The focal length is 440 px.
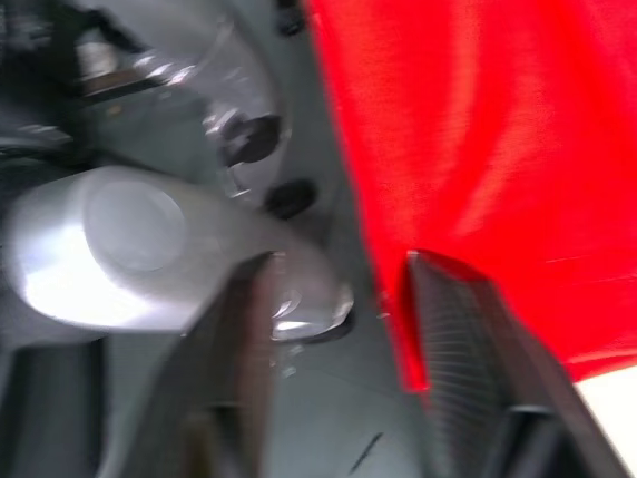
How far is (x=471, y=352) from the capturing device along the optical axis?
0.07 metres

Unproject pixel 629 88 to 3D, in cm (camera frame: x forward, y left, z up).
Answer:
(10.3, -7.5, 3.6)

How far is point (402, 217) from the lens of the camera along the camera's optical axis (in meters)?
0.10

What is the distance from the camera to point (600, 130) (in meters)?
0.10

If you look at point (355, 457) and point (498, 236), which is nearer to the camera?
point (498, 236)

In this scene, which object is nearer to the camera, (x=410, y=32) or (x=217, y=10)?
(x=410, y=32)

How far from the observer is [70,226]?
0.706 feet

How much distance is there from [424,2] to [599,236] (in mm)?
72

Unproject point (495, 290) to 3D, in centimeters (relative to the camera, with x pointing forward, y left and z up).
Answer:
(7.6, -3.1, -0.9)

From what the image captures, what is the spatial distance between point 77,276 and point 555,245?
8.42 inches

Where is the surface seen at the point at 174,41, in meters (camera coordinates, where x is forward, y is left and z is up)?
(0.390, 0.130, 0.177)

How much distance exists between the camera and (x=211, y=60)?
1.400ft

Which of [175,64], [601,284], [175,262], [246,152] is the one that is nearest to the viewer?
[601,284]

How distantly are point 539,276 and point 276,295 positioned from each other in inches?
2.37

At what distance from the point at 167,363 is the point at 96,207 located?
0.18m

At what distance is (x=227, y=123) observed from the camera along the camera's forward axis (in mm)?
543

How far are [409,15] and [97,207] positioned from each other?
0.18 m

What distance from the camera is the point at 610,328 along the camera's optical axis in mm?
95

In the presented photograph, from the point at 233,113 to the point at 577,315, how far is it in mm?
490

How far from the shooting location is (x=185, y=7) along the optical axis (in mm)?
384

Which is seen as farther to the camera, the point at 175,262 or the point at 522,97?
the point at 175,262

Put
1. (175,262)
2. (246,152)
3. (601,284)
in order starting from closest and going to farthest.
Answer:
(601,284)
(175,262)
(246,152)

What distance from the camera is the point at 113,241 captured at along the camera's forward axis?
227mm
